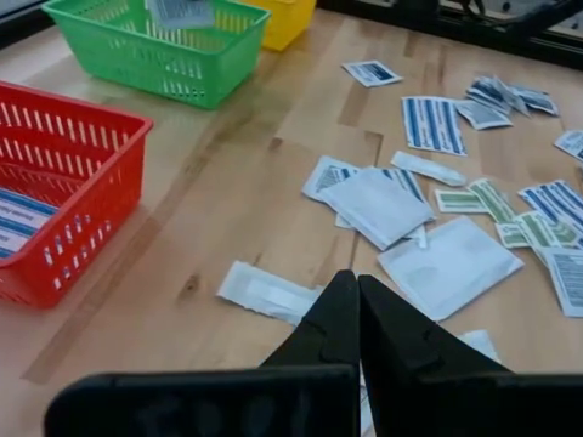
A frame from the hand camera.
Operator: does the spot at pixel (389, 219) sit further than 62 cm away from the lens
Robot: no
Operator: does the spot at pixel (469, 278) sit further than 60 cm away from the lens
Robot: no
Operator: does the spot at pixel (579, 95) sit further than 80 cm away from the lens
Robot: no
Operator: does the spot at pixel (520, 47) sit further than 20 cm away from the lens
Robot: yes
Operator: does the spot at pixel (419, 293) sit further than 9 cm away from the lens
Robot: yes
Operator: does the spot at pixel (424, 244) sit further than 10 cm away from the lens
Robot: yes
